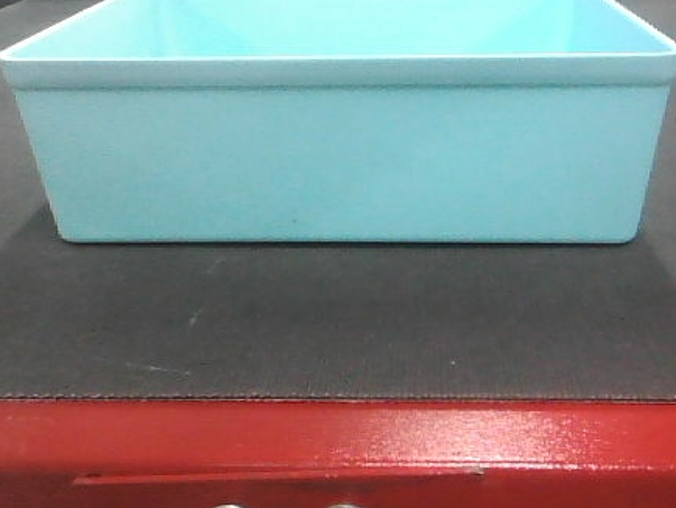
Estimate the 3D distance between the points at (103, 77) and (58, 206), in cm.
7.8
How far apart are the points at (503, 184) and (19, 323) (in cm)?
23.1
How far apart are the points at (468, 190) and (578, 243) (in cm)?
6.3
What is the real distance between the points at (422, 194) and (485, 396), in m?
0.125
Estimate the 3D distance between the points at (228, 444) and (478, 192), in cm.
17.5
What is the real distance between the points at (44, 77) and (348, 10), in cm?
26.6
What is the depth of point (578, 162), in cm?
36.8
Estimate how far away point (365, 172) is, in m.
0.379
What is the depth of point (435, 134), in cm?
36.8
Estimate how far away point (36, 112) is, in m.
0.367
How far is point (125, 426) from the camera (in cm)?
28.0
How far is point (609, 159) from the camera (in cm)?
36.7
